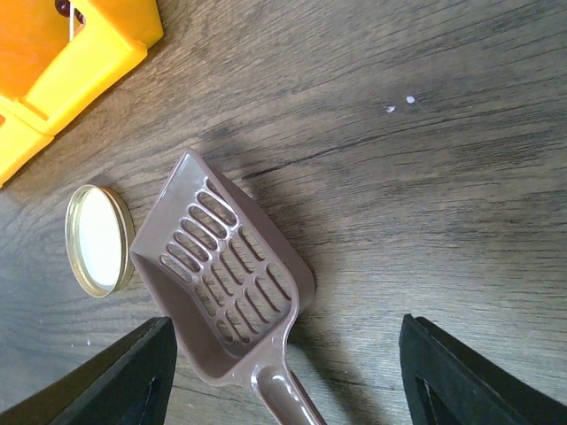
1. Someone facing the camera is told to glance toward the orange bin at [51, 75]. With 12 o'clock straight ahead, should they glance nearer 3 o'clock or 9 o'clock?
3 o'clock
2. In a mirror-image copy of this picture, where would the lid at [99, 227] be relative to the brown scoop at [221, 272]: left or right?
right
3. If you cut out the lid at [99, 227] and the brown scoop at [221, 272] and pasted them in a row keeping their left-to-right order, which would be leftmost, the lid at [99, 227] or the brown scoop at [221, 272]?
the lid
